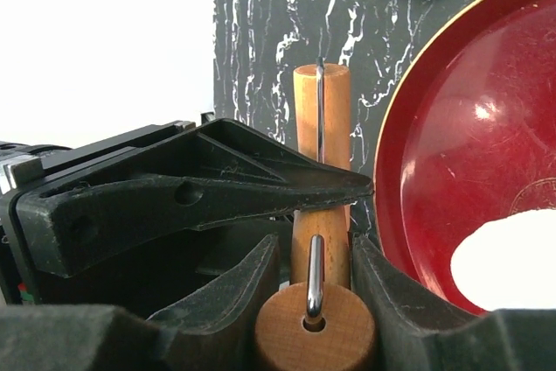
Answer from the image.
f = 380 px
**Question:** Which side of the jaws is the dough at (532, 262) on in the picture, left or right?
**Answer:** right

**Question:** Sideways direction to move the gripper away from the red plate at (538, 118)?
**Answer:** left

**Question:** is the dough at (532, 262) down or up from the red plate at (538, 118) in the frame
**Answer:** down

